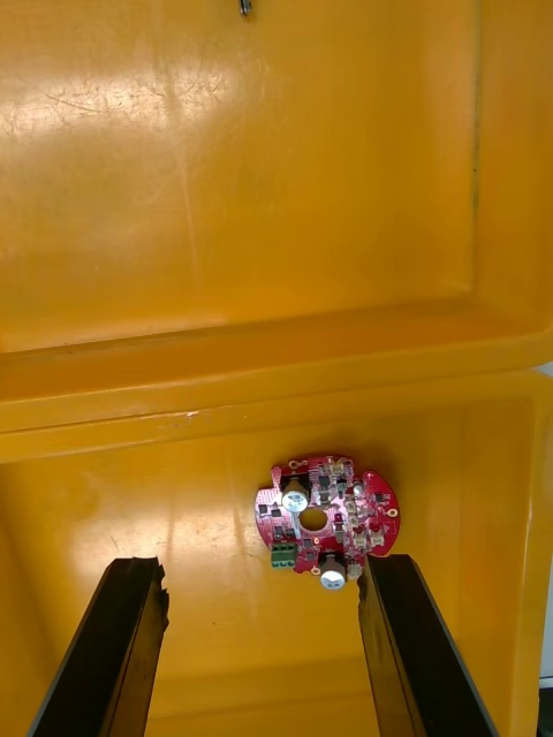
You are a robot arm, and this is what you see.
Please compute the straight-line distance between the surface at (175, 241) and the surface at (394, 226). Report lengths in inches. 4.6
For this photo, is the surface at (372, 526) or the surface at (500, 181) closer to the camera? surface at (500, 181)
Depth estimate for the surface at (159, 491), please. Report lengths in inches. 11.3
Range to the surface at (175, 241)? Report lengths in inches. 9.5
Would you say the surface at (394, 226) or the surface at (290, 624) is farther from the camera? surface at (290, 624)
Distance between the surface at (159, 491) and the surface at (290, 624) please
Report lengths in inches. 5.7
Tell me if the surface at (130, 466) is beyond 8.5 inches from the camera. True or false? True
